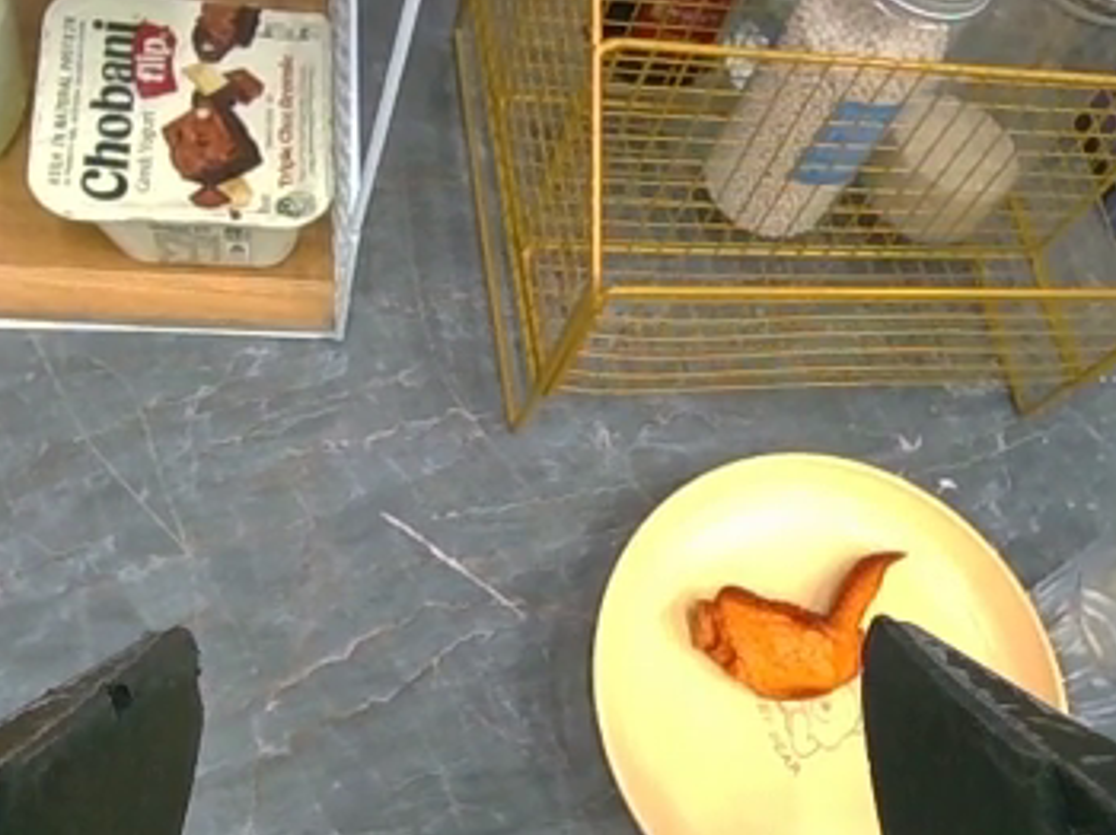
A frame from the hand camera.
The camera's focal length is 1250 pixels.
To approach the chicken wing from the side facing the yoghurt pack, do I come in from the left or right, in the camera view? Left.
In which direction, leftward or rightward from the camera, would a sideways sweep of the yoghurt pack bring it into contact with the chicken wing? Rightward.
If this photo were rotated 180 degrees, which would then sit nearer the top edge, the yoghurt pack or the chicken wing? The chicken wing.
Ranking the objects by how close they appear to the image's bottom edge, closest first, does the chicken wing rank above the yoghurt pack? Yes.
